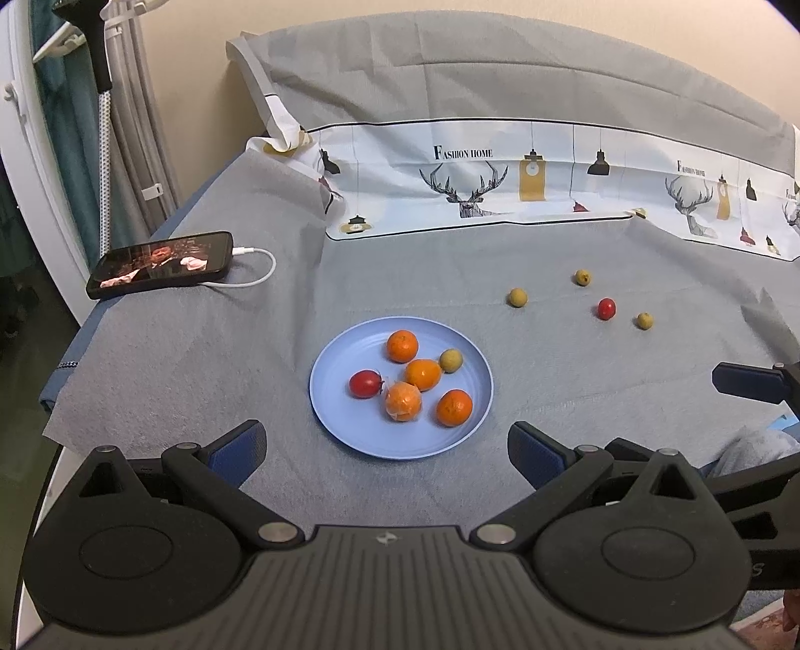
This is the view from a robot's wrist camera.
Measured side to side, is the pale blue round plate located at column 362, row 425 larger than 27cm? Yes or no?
no
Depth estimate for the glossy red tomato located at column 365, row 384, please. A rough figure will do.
40cm
